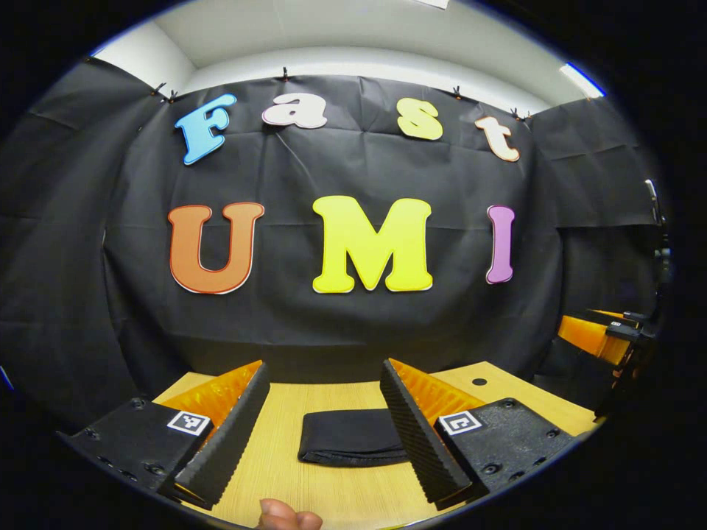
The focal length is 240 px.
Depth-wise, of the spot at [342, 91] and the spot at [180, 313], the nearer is the spot at [180, 313].
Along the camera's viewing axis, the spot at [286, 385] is 21.3 inches out.
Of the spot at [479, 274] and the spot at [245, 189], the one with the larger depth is the spot at [479, 274].
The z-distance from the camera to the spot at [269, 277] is 19.3 inches.
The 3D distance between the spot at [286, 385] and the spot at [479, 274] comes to 24.8 inches.
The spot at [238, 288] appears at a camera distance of 18.7 inches.
